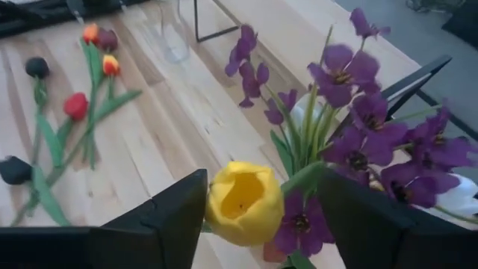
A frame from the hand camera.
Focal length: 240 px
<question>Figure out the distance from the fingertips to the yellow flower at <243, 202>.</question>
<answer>0.015 m.</answer>
